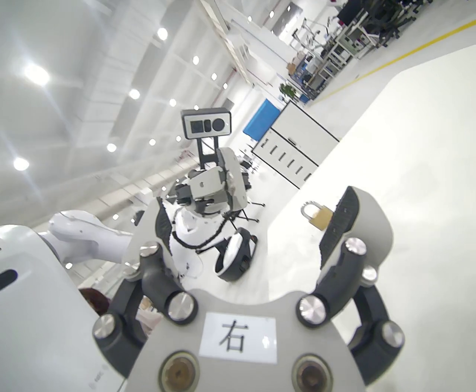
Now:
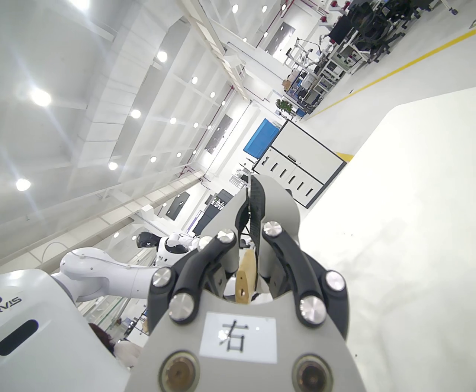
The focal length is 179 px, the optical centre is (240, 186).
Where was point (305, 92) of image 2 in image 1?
[309, 77]
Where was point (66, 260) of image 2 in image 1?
[55, 220]
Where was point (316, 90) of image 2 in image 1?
[321, 75]
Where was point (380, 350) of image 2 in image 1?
hidden
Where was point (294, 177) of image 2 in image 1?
[293, 161]
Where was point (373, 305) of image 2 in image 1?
hidden
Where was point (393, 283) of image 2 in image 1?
hidden
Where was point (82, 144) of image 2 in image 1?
[80, 124]
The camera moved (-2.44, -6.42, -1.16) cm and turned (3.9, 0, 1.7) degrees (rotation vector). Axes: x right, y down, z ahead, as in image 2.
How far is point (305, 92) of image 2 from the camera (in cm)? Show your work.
In image 1: (309, 77)
Lens distortion: small
Without the rotation = (309, 77) rotated by (-3.9, 0, -1.7) degrees = (303, 91)
Shift in x = 303 − 305 = -2 px, too small to triangulate
Depth by eye ≈ 619.4 cm
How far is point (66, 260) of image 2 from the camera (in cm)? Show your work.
In image 1: (55, 220)
Lens distortion: too large to triangulate
Depth by eye ≈ 47.4 cm
